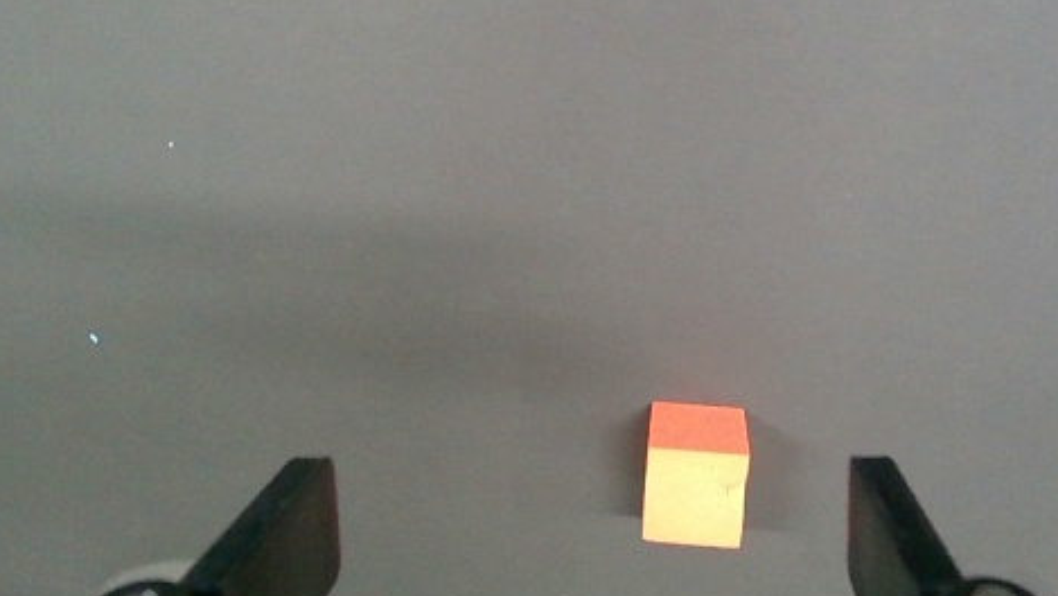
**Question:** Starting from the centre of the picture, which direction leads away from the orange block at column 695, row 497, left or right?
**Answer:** left

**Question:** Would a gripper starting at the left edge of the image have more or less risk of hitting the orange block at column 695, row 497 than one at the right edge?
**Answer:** less

